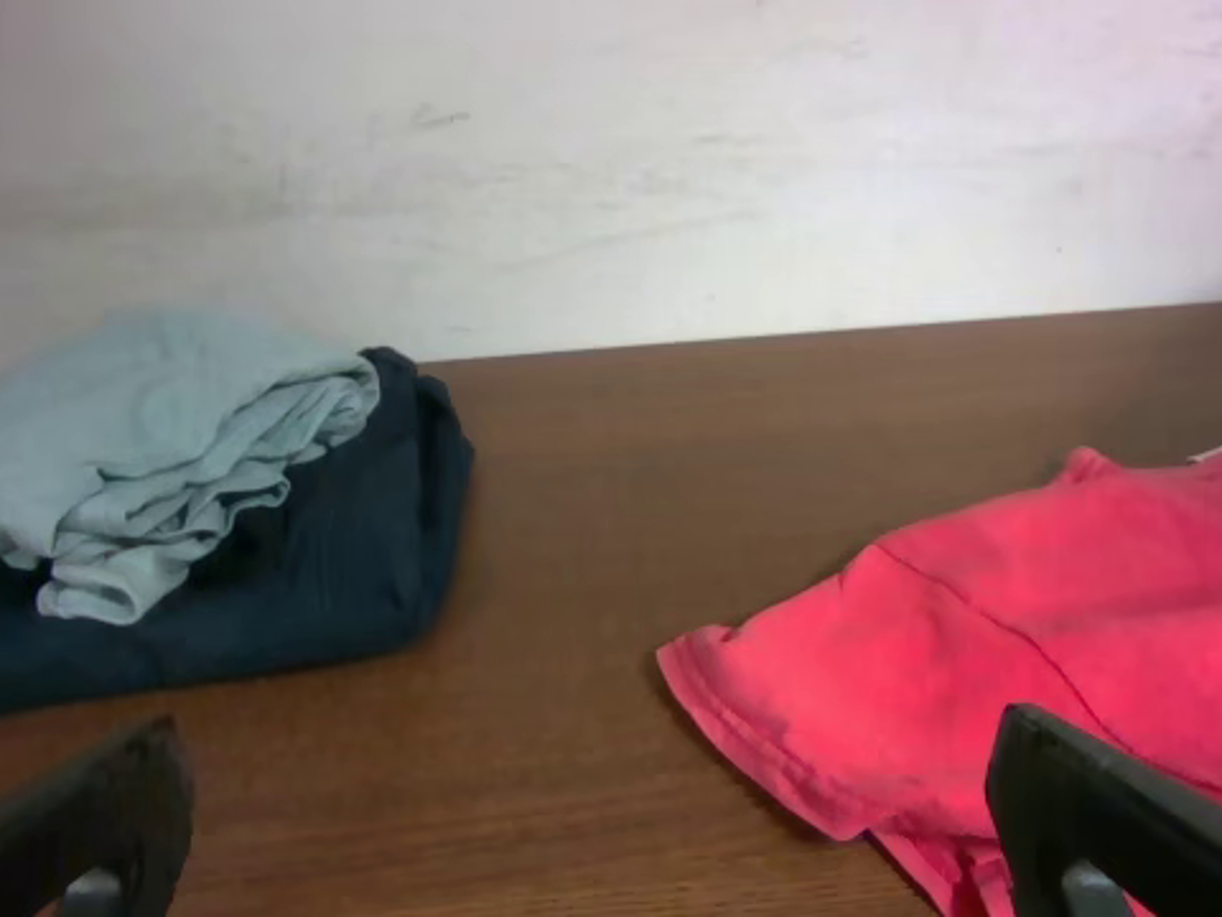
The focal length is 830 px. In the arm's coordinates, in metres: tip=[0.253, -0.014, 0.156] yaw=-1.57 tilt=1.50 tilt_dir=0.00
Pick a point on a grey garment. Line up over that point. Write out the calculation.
Grey garment: at (92, 467)
Where the gripper would land: below the picture
Offset right in the picture ≈ -0.199 m
Offset up in the picture ≈ 0.210 m
Picture right, in the arm's axes = (cos(yaw), sin(yaw)) = (cos(-1.57), sin(-1.57)) = (0.001, -1.000)
Picture up, in the arm's axes = (-sin(yaw), cos(yaw)) = (1.000, 0.001)
Move = offset right × picture right + offset up × picture up = -0.199 × (0.001, -1.000) + 0.210 × (1.000, 0.001) = (0.210, 0.199) m
Goal = tip + move = (0.253, -0.014) + (0.210, 0.199) = (0.463, 0.185) m
Length of the move = √(0.210² + 0.199²) = 0.289 m
Lined up before the move (within 0.02 m)? 0.289 ≥ 0.02, so no
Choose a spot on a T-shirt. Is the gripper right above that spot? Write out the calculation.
T-shirt: at (1162, 599)
Where the gripper would land: below the picture
Offset right in the picture ≈ 0.222 m
Offset up in the picture ≈ 0.192 m
Picture right, in the arm's axes = (cos(yaw), sin(yaw)) = (cos(-1.57), sin(-1.57)) = (0.001, -1.000)
Picture up, in the arm's axes = (-sin(yaw), cos(yaw)) = (1.000, 0.001)
Move = offset right × picture right + offset up × picture up = 0.222 × (0.001, -1.000) + 0.192 × (1.000, 0.001) = (0.192, -0.222) m
Goal = tip + move = (0.253, -0.014) + (0.192, -0.222) = (0.445, -0.236) m
Length of the move = √(0.192² + (-0.222)²) = 0.294 m
Lined up (within 0.02 m)? 0.294 ≥ 0.02, so no
